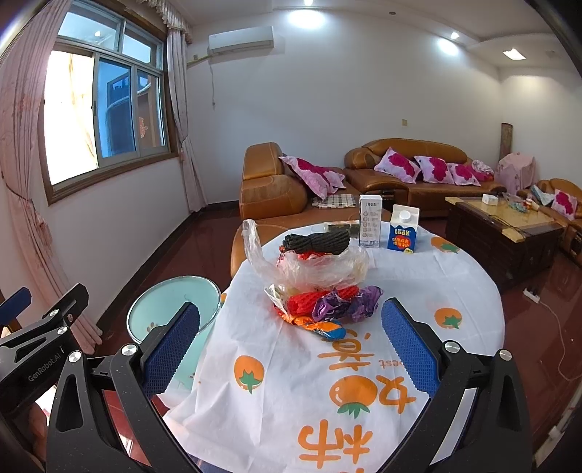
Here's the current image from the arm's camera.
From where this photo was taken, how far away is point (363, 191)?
about 79.1 inches
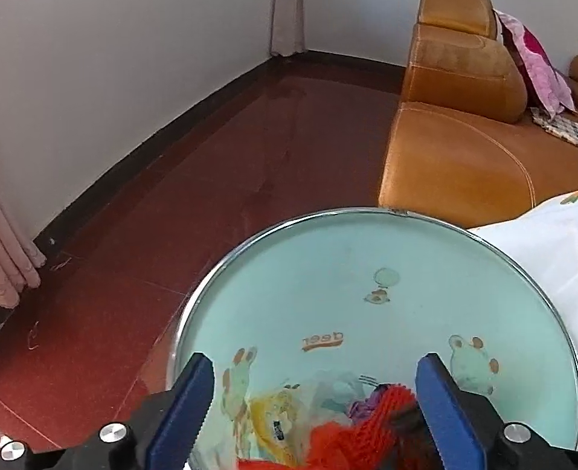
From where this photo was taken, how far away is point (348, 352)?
about 12.8 inches
